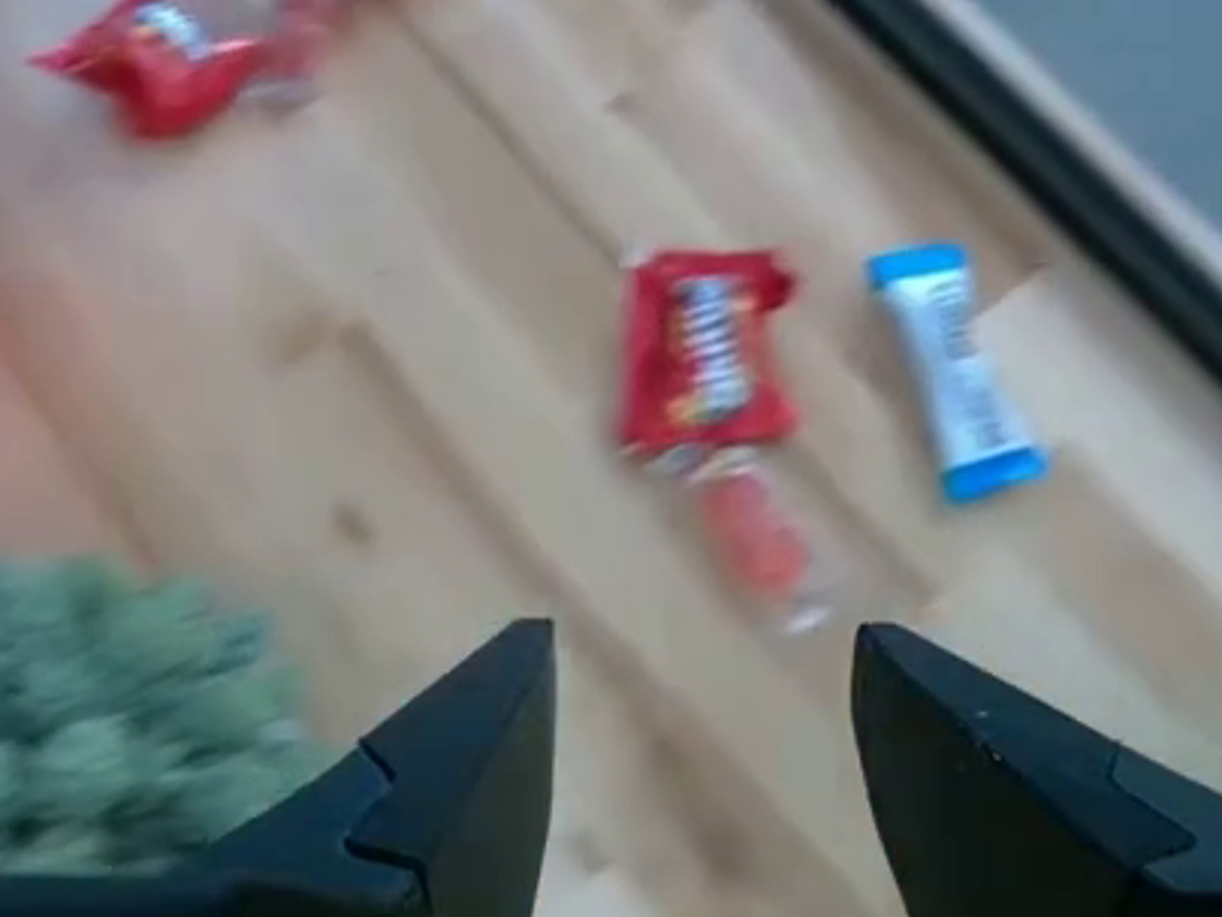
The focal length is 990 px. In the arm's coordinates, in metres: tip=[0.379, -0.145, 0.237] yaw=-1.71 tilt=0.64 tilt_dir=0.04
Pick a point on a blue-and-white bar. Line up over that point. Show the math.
Blue-and-white bar: pixel (954, 372)
Spot straight below the gripper: (762, 750)
Offset right in the picture ~ 0.071 m
Offset up in the picture ~ 0.127 m
Picture right, in the arm's axes = (cos(yaw), sin(yaw)) = (cos(-1.71), sin(-1.71)) = (-0.139, -0.990)
Picture up, in the arm's axes = (-sin(yaw), cos(yaw)) = (0.990, -0.139)
Move = offset right * picture right + offset up * picture up = 0.071 * (-0.139, -0.990) + 0.127 * (0.990, -0.139) = (0.116, -0.088) m
Target = tip + move = (0.379, -0.145) + (0.116, -0.088) = (0.495, -0.233) m
Length of the move = sqrt(0.116**2 + (-0.088)**2) = 0.146 m
Already lined up (within 0.02 m)? 0.146 >= 0.02, so no
